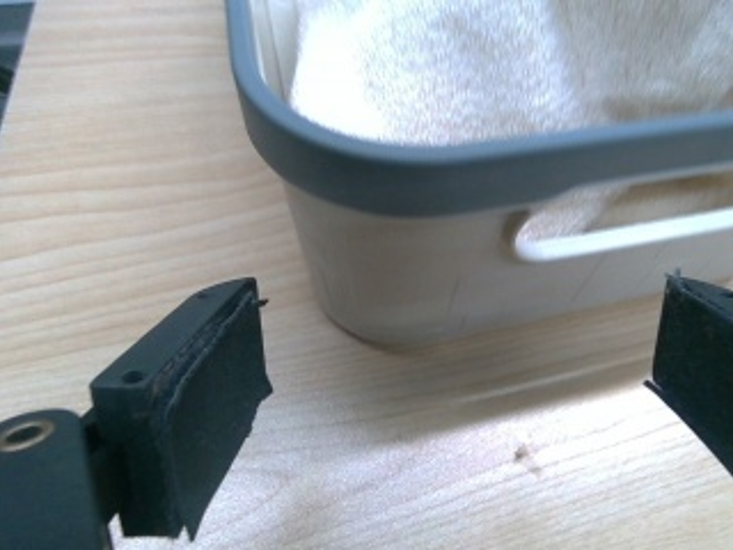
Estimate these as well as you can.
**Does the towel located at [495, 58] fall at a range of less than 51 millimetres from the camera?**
No.

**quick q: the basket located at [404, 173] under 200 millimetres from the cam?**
Yes.

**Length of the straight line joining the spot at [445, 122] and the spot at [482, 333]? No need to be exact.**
76 millimetres.

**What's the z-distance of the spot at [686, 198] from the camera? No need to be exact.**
143 millimetres.

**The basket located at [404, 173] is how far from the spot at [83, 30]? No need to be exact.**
264 millimetres.

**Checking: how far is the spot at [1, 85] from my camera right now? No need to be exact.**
1130 millimetres.

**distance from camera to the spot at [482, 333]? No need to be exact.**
170 millimetres.

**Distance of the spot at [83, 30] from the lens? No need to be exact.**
273 millimetres.

